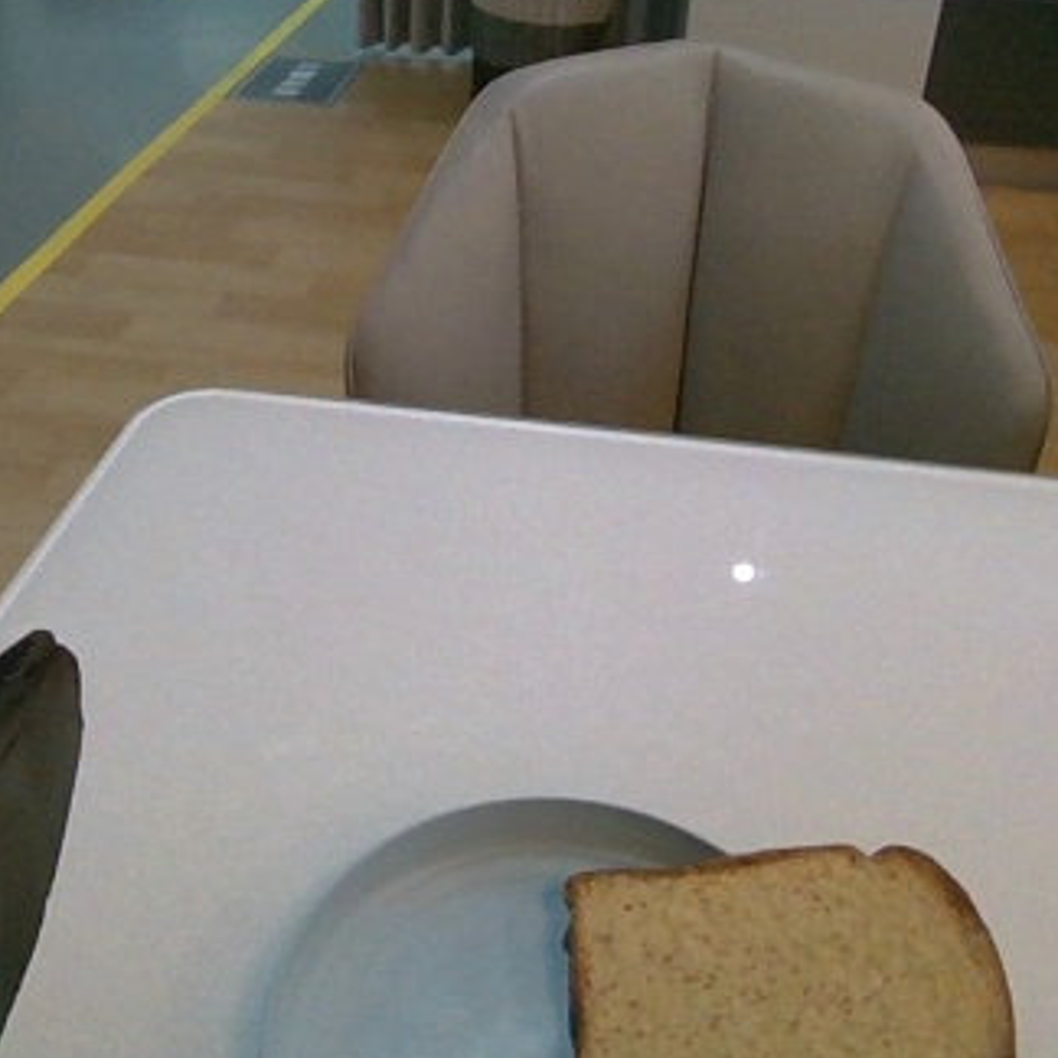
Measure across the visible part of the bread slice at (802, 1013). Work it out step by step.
Actual size ≈ 13.7 cm
Edges: (575, 1023), (1009, 1004)
Apparent size = √((1009 - 575)² + (1023 - 1004)²) = 434 px
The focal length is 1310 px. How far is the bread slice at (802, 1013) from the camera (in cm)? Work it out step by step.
Distance from the camera = focal length · actual size / apparent size = 1310 · 13.7 / 434 = 41.4 cm
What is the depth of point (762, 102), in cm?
92.2
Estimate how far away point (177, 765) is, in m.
0.566
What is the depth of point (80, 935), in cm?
48.7
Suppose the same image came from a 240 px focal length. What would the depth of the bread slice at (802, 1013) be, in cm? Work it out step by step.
Distance from the camera = focal length · actual size / apparent size = 240 · 13.7 / 434 = 7.6 cm
